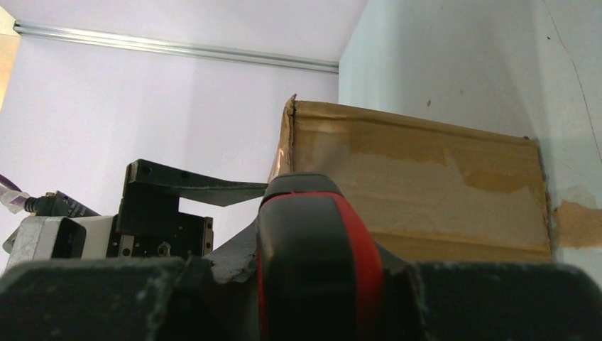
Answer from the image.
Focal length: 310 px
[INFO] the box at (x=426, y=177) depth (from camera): 0.223 m
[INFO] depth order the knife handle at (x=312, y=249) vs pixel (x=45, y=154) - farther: Pixel (x=45, y=154)
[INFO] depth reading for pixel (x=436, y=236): 0.211 m
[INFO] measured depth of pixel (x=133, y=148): 0.865 m
